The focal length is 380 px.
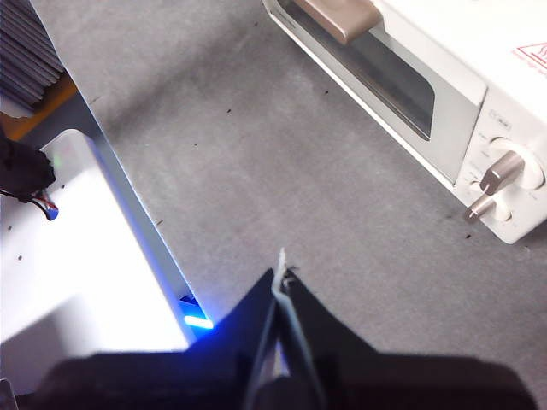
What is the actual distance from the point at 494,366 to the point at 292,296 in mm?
56

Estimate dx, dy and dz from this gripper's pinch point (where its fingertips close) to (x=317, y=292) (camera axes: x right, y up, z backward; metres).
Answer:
(0.037, -0.062, -0.245)

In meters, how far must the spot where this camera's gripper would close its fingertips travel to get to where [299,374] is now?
0.05

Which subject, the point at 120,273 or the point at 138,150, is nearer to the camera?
the point at 120,273

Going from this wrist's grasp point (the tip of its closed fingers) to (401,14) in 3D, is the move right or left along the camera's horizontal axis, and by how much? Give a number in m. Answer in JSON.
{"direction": "right", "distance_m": 0.067}

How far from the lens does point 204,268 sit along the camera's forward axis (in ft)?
1.38

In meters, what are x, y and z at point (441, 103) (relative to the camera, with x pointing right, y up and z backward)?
(0.103, 0.064, -0.248)

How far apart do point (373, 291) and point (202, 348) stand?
310mm

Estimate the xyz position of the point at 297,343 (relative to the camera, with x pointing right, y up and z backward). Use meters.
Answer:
(0.004, -0.033, -0.090)

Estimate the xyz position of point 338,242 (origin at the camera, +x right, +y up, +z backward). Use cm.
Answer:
(5.9, -3.9, -38.7)

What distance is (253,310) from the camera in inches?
3.79

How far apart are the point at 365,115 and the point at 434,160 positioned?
0.368ft

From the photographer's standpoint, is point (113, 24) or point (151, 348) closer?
point (151, 348)

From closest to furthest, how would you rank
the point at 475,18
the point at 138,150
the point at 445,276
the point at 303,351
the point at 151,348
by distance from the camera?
the point at 303,351 < the point at 475,18 < the point at 445,276 < the point at 151,348 < the point at 138,150

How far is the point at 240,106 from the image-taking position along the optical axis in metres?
0.47

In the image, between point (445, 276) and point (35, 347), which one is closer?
point (445, 276)

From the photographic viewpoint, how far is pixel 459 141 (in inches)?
10.43

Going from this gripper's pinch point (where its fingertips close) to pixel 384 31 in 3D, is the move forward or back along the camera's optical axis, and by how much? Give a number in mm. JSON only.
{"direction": "forward", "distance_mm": 110}

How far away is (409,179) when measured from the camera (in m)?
0.38

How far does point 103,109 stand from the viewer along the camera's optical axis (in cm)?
53.0

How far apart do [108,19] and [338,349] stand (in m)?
0.65

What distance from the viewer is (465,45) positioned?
0.20m

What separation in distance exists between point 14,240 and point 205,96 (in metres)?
0.31

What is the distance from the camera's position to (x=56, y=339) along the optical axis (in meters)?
0.45

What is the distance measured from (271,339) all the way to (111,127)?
0.49m

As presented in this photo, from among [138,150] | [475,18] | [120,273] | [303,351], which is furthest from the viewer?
[138,150]

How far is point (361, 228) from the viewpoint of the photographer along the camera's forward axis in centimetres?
38.5
